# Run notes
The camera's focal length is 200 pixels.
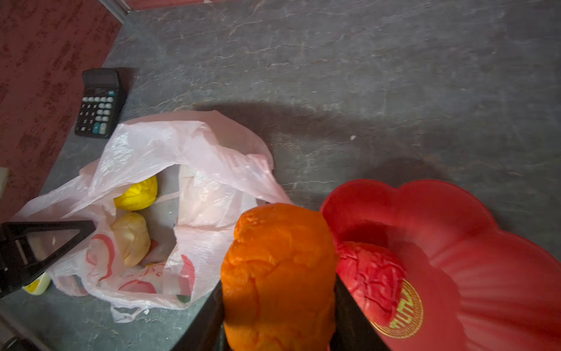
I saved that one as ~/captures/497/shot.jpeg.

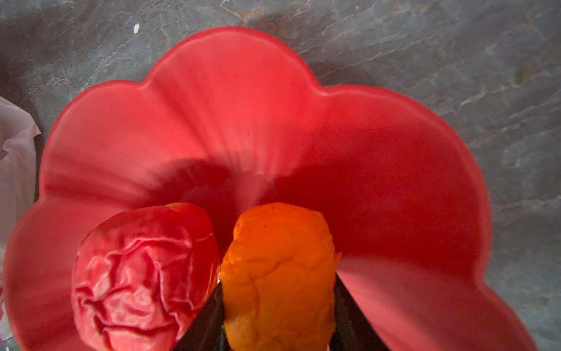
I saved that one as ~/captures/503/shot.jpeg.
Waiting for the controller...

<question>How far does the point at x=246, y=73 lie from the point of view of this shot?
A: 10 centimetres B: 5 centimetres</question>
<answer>A</answer>
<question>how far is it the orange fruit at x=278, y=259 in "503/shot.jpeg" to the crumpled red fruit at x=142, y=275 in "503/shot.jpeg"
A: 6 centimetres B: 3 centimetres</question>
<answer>A</answer>
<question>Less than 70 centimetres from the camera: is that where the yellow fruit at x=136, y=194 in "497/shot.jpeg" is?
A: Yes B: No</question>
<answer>A</answer>
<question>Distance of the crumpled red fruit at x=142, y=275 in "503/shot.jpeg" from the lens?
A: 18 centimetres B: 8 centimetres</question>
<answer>B</answer>
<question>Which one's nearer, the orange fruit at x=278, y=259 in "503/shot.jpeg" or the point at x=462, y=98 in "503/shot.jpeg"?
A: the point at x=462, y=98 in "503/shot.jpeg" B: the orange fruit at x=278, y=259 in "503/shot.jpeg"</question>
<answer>B</answer>
